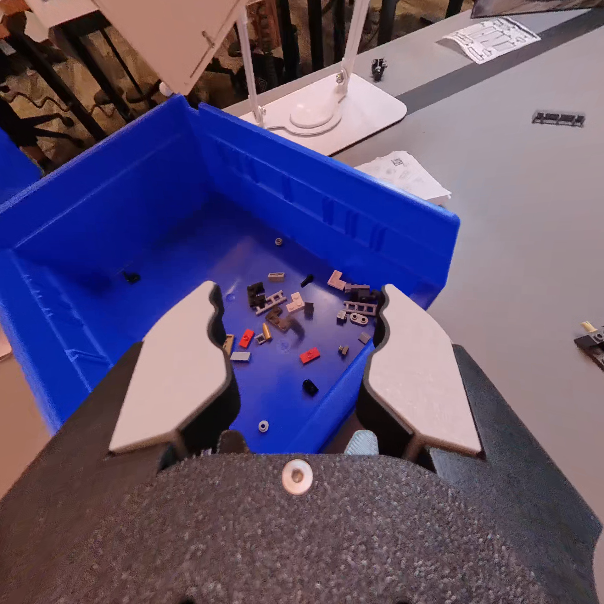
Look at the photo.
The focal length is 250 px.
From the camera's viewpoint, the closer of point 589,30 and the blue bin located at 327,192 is the blue bin located at 327,192.
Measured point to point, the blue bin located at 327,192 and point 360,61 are 40 cm apart.
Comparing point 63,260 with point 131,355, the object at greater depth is point 63,260.
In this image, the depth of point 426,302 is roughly 17 cm.
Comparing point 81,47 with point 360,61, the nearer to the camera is point 360,61.
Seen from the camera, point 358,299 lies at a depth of 23 cm.
